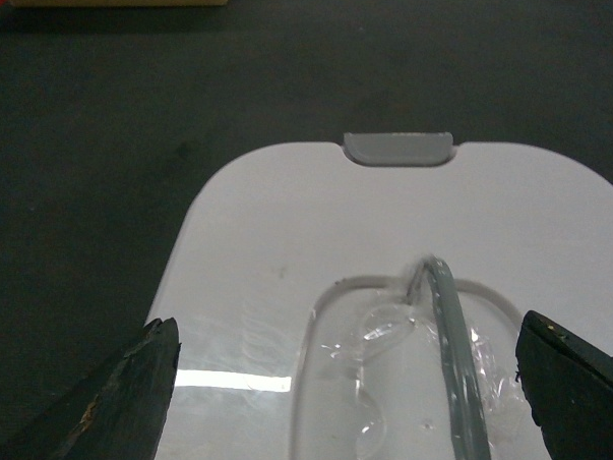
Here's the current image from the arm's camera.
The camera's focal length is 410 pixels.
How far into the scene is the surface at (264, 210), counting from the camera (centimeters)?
22.5 cm

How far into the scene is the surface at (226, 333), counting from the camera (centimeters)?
17.2 cm

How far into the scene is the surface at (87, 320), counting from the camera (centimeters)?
35.9 cm

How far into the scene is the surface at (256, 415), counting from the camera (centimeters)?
15.5 cm

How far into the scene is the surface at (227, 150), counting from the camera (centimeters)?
52.3 cm

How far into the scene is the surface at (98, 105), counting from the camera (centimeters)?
60.9 cm

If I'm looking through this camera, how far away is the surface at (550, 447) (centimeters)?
8.7 cm

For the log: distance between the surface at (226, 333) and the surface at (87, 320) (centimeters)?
24.8 cm

